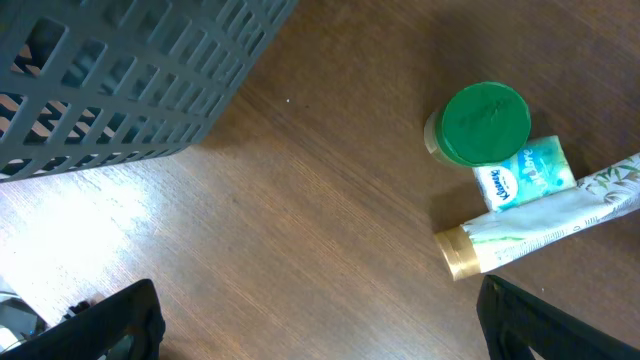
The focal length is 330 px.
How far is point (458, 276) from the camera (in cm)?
30.1
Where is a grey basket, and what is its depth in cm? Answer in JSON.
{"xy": [125, 69], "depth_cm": 18.8}
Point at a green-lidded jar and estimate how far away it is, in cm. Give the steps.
Pixel: (476, 130)
Endpoints: (453, 98), (504, 159)
Size in pixels = √((504 − 453)² + (159 − 98)²) = 80 px
Actual size ≈ 6.2 cm
Distance = focal length × actual size ÷ size in pixels = 330 × 6.2 ÷ 80 = 25.6 cm
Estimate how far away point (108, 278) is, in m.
0.401
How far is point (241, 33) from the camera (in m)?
0.268
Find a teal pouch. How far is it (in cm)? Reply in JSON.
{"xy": [532, 175], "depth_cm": 29.7}
